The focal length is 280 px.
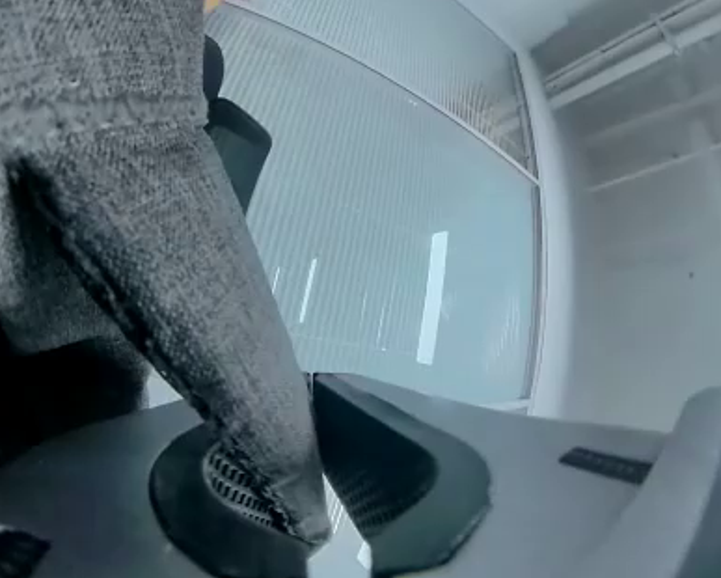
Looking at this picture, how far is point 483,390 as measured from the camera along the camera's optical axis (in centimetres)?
111.6

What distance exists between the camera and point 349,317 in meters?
0.793

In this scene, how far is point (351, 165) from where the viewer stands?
0.785 meters

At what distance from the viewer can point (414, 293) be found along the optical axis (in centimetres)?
91.4

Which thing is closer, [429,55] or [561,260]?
[429,55]

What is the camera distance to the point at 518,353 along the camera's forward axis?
1.258 metres

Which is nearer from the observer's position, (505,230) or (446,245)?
(446,245)

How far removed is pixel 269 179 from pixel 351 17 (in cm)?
78.9

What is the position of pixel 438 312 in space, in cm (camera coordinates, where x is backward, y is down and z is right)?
(-97.4, 8.2, 26.5)

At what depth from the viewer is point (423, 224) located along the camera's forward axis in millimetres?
936

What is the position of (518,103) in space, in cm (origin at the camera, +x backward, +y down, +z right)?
(-139.6, -105.4, 100.4)

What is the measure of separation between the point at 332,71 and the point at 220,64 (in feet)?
1.809

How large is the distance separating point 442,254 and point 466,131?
0.581 m

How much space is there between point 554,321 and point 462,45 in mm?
1522

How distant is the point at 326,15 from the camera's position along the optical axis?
28.41 inches

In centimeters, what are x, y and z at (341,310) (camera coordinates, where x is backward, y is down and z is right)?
(-77.9, 6.0, -5.0)

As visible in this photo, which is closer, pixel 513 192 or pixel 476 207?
pixel 476 207

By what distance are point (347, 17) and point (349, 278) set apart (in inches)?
38.81

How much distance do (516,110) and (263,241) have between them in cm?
163.2

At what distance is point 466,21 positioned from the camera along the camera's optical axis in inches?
47.45

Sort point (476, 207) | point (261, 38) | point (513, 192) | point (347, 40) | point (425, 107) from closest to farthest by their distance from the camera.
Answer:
point (261, 38)
point (347, 40)
point (425, 107)
point (476, 207)
point (513, 192)

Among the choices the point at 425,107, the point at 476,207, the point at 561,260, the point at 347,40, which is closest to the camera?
the point at 347,40

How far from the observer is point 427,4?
102.8cm
